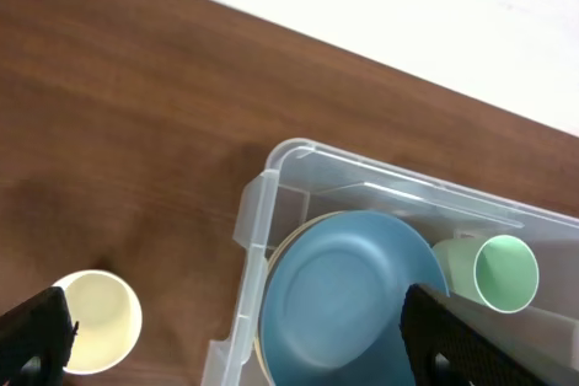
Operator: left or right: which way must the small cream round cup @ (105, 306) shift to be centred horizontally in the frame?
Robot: right
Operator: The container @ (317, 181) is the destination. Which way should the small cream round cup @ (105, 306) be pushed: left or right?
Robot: right
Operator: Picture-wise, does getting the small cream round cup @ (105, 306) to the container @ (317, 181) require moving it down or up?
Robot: up
